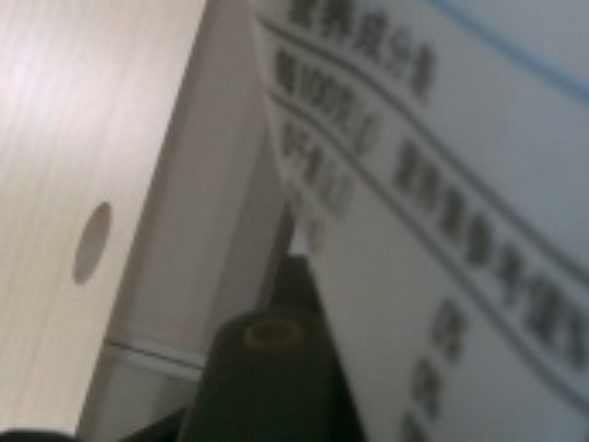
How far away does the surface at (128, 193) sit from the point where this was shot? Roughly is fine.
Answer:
From the look of it, the surface at (128, 193) is 49cm from the camera.
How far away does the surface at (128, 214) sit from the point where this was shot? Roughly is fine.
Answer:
From the look of it, the surface at (128, 214) is 50cm from the camera.
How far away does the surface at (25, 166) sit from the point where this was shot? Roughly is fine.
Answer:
From the look of it, the surface at (25, 166) is 32cm from the camera.
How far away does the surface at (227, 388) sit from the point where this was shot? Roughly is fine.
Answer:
From the look of it, the surface at (227, 388) is 8cm from the camera.
